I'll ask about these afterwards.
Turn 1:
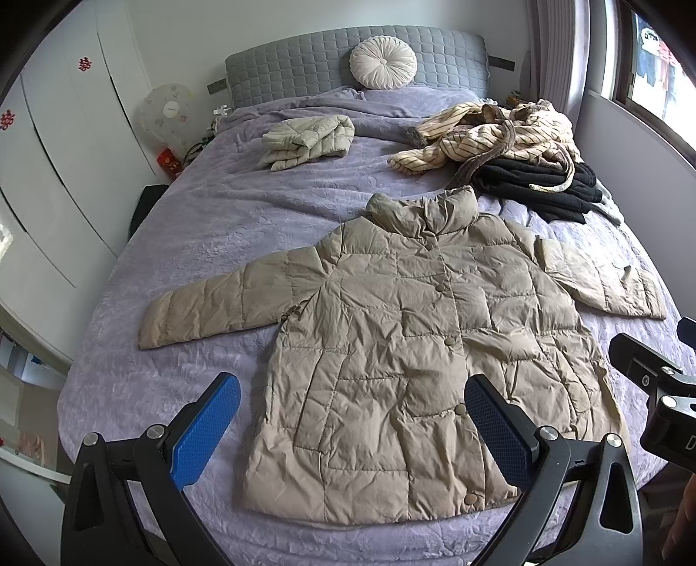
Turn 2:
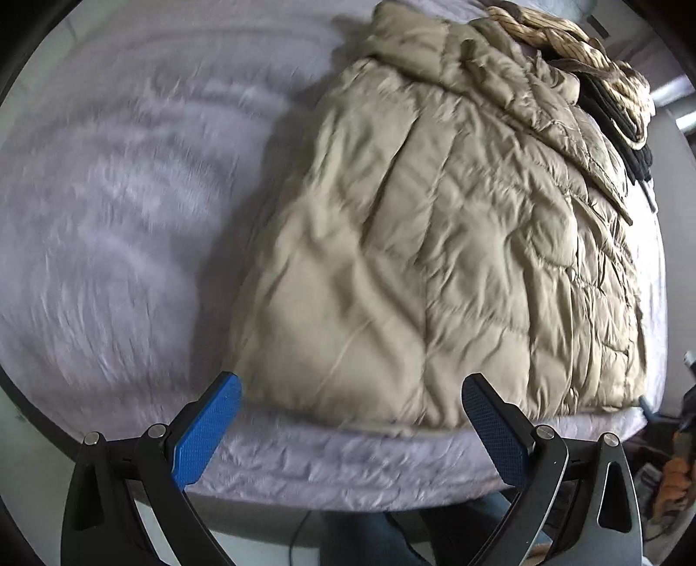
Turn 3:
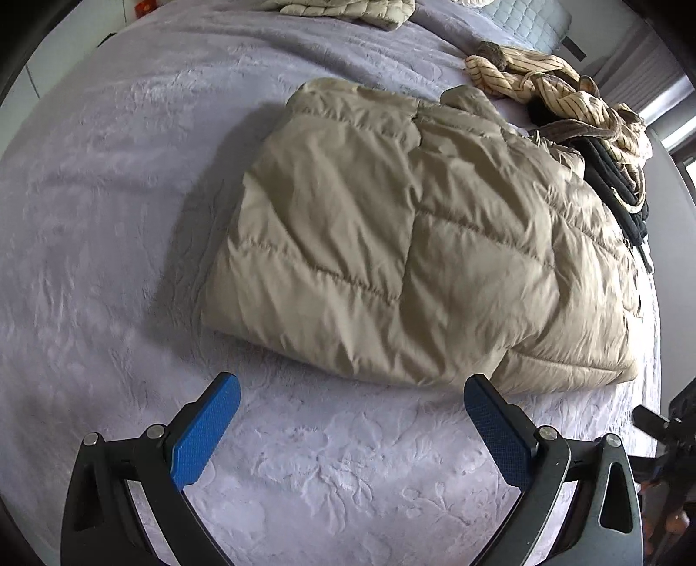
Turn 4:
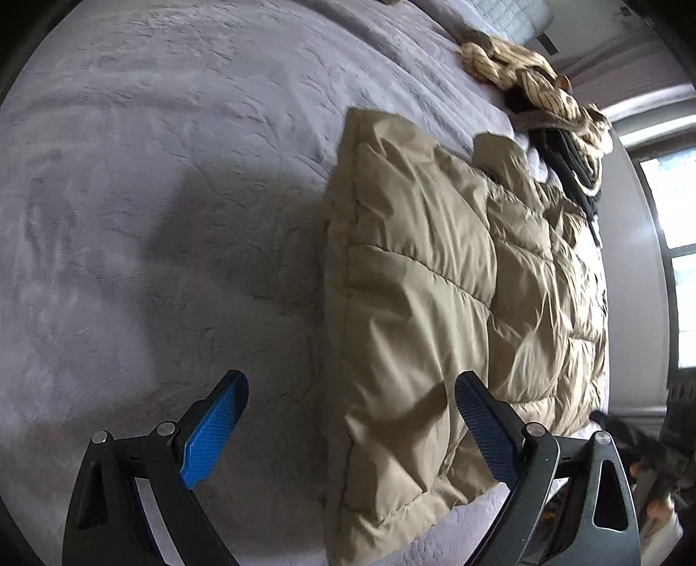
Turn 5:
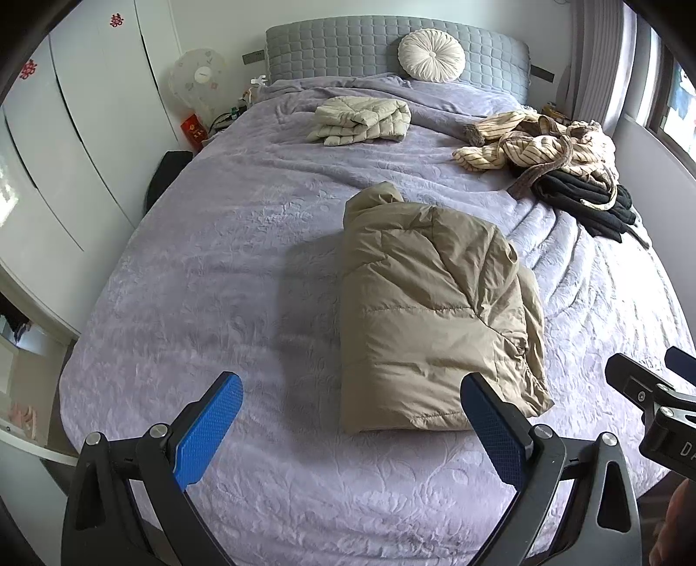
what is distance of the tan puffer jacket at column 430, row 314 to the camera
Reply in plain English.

The distance from the camera to the tan puffer jacket at column 430, row 314 is 30.9 centimetres.

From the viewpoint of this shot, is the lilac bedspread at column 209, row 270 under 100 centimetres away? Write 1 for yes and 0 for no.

1

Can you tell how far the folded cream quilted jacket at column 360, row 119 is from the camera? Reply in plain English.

The folded cream quilted jacket at column 360, row 119 appears at a camera distance of 69.4 centimetres.

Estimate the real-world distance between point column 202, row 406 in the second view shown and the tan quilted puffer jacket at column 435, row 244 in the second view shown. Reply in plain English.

The distance from point column 202, row 406 in the second view shown to the tan quilted puffer jacket at column 435, row 244 in the second view shown is 15.6 centimetres.

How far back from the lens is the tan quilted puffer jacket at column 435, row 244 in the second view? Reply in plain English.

The tan quilted puffer jacket at column 435, row 244 in the second view has a depth from the camera of 16.6 centimetres.

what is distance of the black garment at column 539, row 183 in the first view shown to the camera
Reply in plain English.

The estimated depth of the black garment at column 539, row 183 in the first view shown from the camera is 71.1 centimetres.

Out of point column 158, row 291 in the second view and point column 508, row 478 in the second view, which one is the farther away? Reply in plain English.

Of point column 158, row 291 in the second view and point column 508, row 478 in the second view, the more distant from the viewpoint is point column 158, row 291 in the second view.

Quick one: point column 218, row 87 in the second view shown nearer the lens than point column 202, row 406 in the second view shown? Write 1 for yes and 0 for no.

0

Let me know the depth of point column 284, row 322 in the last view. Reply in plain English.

Looking through the camera, point column 284, row 322 in the last view is about 43.9 centimetres away.

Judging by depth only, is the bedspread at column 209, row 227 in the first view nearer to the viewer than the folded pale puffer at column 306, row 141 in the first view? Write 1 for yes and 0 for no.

1

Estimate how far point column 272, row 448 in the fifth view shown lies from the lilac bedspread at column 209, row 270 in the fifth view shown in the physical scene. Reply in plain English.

Measured point to point, the lilac bedspread at column 209, row 270 in the fifth view shown and point column 272, row 448 in the fifth view shown are 38.7 centimetres apart.

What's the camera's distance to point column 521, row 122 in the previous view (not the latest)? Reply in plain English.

The estimated depth of point column 521, row 122 in the previous view (not the latest) from the camera is 38.6 centimetres.

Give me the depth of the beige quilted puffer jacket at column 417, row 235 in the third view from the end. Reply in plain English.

The beige quilted puffer jacket at column 417, row 235 in the third view from the end sits 14.8 centimetres from the camera.

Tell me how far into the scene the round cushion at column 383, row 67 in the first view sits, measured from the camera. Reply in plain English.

The range from the camera to the round cushion at column 383, row 67 in the first view is 153.2 centimetres.

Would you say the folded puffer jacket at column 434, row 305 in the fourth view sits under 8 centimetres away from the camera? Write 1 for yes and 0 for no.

0

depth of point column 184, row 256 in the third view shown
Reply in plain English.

Point column 184, row 256 in the third view shown sits 17.0 centimetres from the camera.

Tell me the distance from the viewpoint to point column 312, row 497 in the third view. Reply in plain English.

The range from the camera to point column 312, row 497 in the third view is 14.6 centimetres.

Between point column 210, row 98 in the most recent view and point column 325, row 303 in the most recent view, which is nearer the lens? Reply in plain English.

Comparing point column 325, row 303 in the most recent view with point column 210, row 98 in the most recent view, the nearer to the camera is point column 325, row 303 in the most recent view.

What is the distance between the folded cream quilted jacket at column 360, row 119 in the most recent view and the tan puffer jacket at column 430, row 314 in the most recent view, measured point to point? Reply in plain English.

Measured point to point, the folded cream quilted jacket at column 360, row 119 in the most recent view and the tan puffer jacket at column 430, row 314 in the most recent view are 68.5 centimetres apart.

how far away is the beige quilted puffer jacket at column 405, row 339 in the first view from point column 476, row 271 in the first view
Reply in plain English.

The distance separating point column 476, row 271 in the first view and the beige quilted puffer jacket at column 405, row 339 in the first view is roughly 24.7 centimetres.

